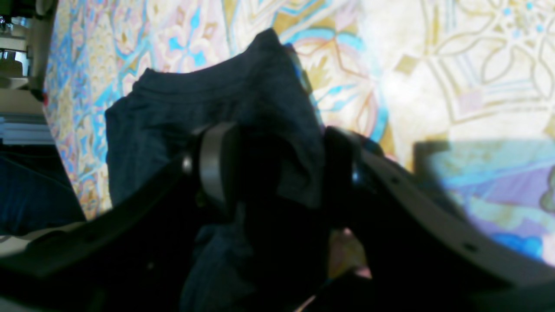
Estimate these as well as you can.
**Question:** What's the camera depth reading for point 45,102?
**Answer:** 19.6 inches

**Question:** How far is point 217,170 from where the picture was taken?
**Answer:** 3.3 inches

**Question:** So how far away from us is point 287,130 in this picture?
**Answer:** 4.5 inches

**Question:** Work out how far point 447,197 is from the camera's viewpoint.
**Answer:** 3.7 inches

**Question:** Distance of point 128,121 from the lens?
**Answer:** 9.0 inches

